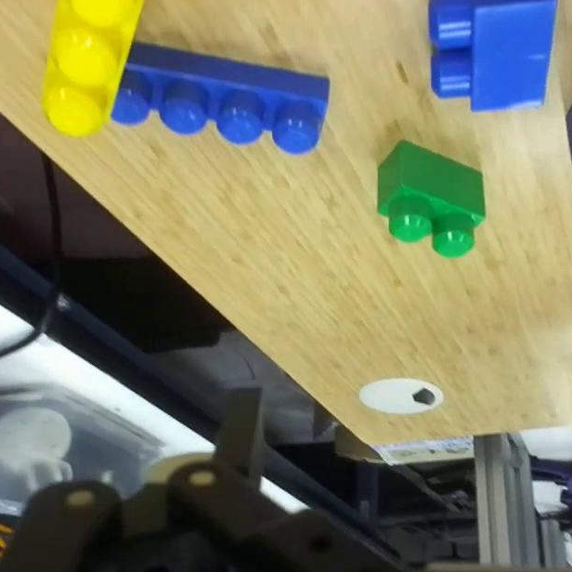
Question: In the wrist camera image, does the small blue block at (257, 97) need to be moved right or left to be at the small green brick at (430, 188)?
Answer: right

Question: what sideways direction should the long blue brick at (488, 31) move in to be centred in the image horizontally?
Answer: left

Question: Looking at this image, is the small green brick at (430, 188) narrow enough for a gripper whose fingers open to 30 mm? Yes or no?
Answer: no

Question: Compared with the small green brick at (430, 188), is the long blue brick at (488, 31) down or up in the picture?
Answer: up

